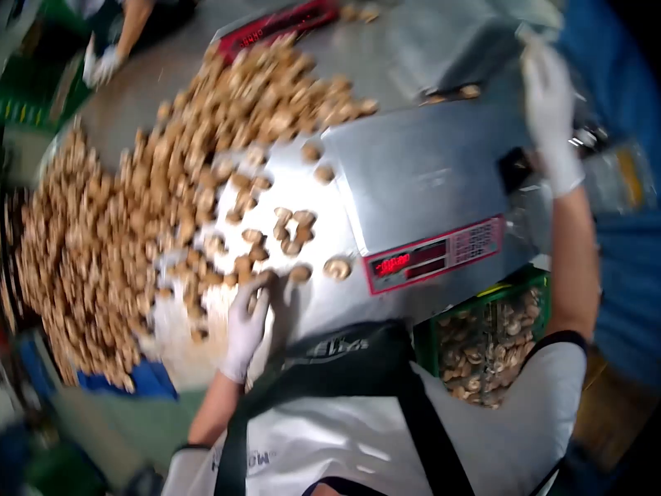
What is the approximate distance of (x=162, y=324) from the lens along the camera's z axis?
535mm

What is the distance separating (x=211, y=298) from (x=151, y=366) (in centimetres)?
32.7

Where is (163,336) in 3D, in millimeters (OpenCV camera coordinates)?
(-434, 238, 536)

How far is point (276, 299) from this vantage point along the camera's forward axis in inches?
20.42

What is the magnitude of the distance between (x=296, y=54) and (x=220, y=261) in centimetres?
50.5

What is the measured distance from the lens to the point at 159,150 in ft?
1.400

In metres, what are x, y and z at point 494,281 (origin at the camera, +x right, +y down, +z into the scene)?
(0.379, 0.075, 0.490)

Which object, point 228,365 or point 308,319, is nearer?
point 228,365

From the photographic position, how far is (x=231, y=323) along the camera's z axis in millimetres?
372

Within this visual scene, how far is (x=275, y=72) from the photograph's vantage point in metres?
0.446

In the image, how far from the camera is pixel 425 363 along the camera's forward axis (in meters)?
0.532

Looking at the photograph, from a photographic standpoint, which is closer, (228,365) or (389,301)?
(228,365)

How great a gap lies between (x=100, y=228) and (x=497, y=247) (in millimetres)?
920

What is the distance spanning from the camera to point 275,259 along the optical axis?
51.1 cm

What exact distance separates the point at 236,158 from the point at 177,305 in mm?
381

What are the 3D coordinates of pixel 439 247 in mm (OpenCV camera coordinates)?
(199, -1, 434)

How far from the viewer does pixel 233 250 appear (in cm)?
52.5

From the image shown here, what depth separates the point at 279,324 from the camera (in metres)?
0.526

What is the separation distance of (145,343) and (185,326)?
0.579 feet

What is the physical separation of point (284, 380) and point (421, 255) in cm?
31.0
